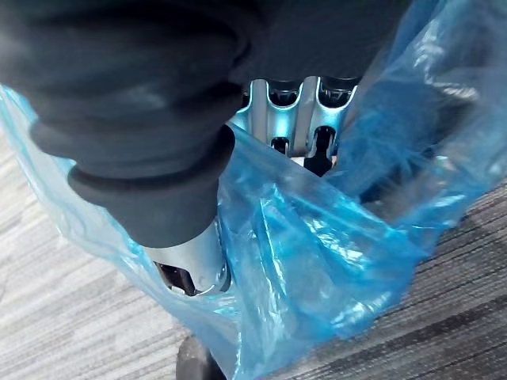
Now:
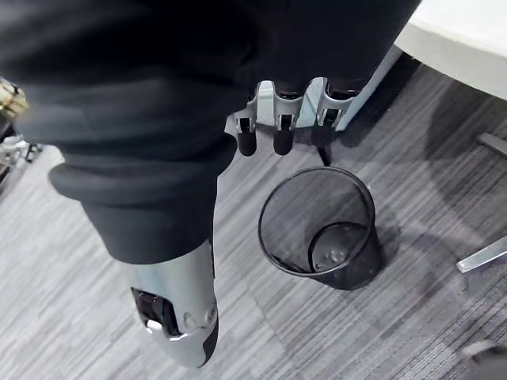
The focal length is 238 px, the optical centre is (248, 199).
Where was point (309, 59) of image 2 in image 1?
on the gripper
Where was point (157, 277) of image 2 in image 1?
on the gripper
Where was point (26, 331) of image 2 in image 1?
out of view
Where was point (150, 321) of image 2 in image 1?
on the gripper
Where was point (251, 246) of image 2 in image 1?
hidden
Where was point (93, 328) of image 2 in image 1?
out of view
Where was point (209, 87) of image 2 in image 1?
on the gripper
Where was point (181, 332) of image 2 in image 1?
on the gripper
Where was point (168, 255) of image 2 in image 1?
on the gripper
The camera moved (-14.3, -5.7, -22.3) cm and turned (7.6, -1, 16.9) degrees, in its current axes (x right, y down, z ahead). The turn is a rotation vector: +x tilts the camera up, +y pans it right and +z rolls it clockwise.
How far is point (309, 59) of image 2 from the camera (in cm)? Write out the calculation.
Same point in image 1: it moves with the camera, so can't triangulate
Depth by eye ≈ 6.5 cm
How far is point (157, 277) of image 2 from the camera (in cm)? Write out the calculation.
Same point in image 1: it moves with the camera, so can't triangulate
Depth by eye ≈ 6.9 cm
